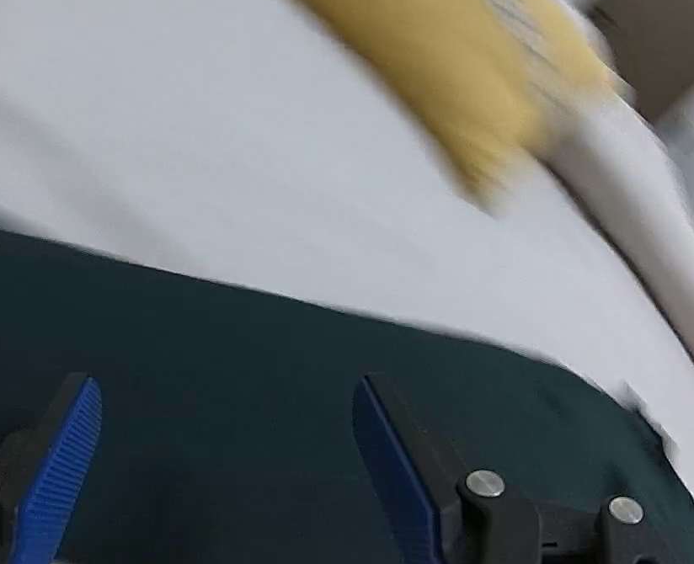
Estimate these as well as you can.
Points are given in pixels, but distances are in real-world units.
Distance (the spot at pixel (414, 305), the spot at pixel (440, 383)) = 49 mm
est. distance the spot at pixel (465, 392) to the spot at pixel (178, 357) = 167 mm
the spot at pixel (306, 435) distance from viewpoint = 188 mm
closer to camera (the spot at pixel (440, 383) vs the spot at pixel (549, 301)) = the spot at pixel (440, 383)
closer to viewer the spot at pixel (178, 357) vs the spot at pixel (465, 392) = the spot at pixel (178, 357)
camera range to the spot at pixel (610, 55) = 2255 mm
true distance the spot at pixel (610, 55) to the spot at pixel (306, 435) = 2776 mm
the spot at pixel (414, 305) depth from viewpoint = 291 mm
